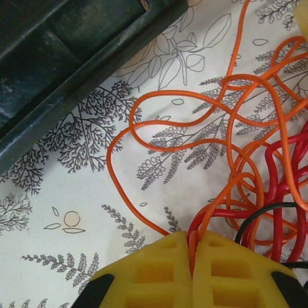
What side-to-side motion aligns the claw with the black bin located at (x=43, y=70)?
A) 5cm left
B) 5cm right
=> A
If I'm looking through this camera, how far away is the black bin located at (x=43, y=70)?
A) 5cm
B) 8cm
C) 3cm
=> B
